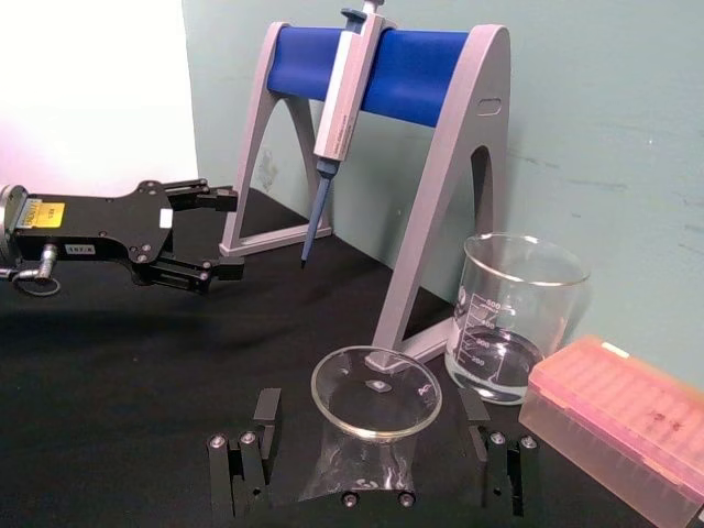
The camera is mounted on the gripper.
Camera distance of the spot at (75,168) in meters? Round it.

0.90 meters.

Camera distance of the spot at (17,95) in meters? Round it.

0.80 meters.

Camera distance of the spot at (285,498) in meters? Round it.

0.26 meters.

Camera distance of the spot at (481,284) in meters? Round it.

0.32 meters.

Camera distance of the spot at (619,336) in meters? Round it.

0.35 meters.

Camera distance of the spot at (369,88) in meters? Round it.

0.37 meters.

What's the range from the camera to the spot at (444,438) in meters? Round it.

0.32 meters.

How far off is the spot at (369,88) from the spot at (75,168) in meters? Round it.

0.79 meters.

